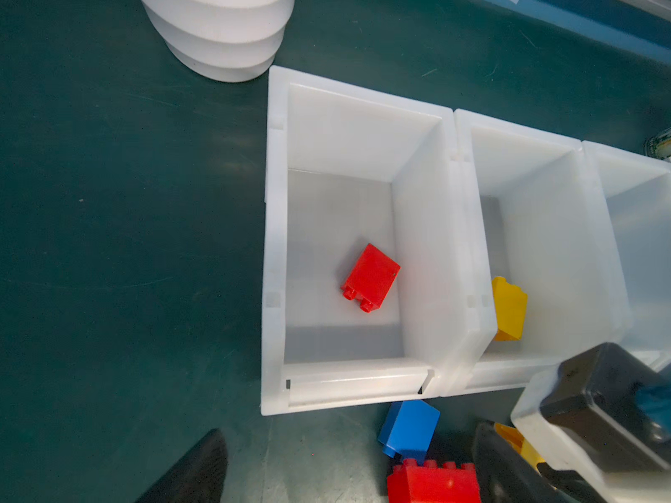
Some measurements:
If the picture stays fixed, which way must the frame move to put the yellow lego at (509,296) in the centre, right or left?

Right

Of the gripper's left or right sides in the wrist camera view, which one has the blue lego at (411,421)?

Right

